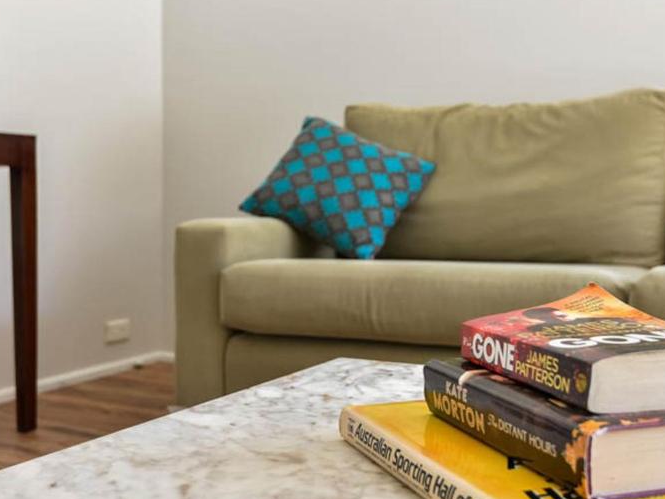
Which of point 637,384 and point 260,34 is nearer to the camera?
point 637,384

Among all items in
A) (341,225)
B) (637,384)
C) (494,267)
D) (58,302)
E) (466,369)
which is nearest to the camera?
(637,384)

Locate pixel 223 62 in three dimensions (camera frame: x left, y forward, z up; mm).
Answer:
(412, 3436, 705)

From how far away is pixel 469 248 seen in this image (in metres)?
2.55

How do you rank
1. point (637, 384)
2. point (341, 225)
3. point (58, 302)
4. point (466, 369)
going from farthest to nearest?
point (58, 302)
point (341, 225)
point (466, 369)
point (637, 384)

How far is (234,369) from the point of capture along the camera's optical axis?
224cm

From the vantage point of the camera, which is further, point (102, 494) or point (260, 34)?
point (260, 34)

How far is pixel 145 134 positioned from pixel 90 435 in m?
1.41

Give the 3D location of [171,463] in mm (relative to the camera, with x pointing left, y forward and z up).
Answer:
(134, 744, -178)

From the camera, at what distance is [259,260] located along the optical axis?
2.31 metres

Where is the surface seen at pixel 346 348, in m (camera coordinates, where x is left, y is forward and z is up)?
(-0.03, 2.13, -0.23)

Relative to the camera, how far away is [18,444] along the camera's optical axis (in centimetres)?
229

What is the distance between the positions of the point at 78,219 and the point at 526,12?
5.40ft

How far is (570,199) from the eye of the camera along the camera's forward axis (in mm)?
2454

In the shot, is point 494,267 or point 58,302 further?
point 58,302

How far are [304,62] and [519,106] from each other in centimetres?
96

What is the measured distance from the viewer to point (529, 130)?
258 cm

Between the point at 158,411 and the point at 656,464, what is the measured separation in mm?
2256

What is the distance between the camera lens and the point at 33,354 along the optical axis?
7.88 feet

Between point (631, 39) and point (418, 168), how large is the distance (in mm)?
832

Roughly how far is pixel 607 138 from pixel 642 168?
124 mm

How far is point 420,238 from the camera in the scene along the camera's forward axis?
8.53 ft

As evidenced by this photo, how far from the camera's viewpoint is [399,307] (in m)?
2.02
